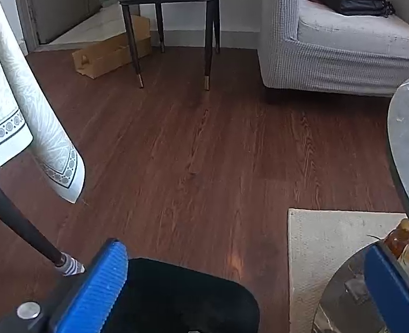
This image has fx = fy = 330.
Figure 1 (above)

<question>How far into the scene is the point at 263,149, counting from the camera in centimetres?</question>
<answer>105.8</answer>
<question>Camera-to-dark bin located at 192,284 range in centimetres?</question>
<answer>45.4</answer>
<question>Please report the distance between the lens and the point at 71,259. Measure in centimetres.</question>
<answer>70.0</answer>
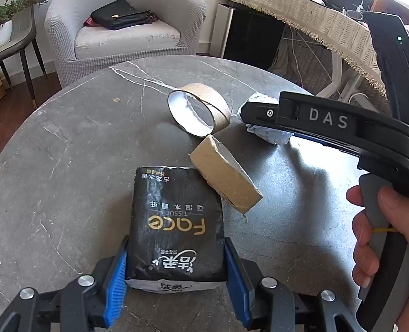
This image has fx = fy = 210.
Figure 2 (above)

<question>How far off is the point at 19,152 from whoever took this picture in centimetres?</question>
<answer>14.2</answer>
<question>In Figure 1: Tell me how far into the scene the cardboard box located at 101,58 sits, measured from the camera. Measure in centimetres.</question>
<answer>149.5</answer>
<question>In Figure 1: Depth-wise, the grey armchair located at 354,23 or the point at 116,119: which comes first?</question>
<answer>grey armchair located at 354,23</answer>
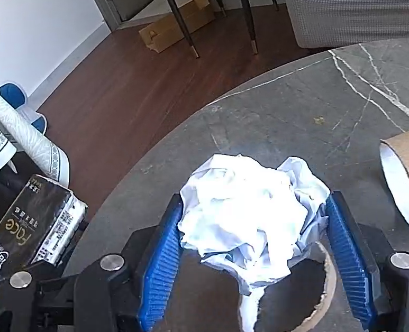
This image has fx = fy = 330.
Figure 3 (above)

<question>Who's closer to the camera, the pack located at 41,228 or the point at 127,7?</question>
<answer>pack located at 41,228</answer>
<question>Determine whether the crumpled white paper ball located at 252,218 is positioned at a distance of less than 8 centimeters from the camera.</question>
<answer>no</answer>
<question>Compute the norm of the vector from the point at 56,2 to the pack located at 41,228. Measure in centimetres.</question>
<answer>212.9</answer>
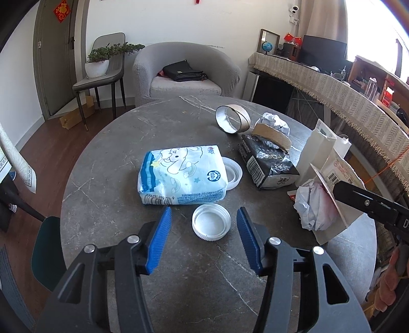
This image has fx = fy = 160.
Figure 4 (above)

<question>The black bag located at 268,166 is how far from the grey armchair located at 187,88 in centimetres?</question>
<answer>92.9</answer>
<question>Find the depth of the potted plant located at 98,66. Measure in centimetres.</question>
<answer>82.6</answer>
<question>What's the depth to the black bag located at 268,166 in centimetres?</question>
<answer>15.3</answer>
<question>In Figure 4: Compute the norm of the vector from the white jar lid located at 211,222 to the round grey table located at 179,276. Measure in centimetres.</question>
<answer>5.2</answer>
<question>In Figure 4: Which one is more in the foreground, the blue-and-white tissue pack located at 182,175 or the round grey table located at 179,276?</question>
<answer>round grey table</answer>
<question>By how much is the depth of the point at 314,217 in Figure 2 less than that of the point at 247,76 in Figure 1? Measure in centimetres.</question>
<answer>127.4</answer>
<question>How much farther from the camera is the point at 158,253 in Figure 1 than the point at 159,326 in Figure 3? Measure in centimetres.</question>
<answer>61.5</answer>
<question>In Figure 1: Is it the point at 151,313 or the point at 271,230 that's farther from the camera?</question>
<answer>point at 271,230</answer>
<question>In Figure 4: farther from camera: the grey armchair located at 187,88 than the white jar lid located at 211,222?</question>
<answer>yes</answer>
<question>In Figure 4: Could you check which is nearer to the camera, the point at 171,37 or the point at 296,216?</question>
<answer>point at 296,216</answer>
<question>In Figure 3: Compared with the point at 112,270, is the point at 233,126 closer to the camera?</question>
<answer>no</answer>
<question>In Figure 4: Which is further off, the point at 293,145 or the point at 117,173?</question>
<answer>point at 293,145</answer>
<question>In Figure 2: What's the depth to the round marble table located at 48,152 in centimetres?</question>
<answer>14.9</answer>
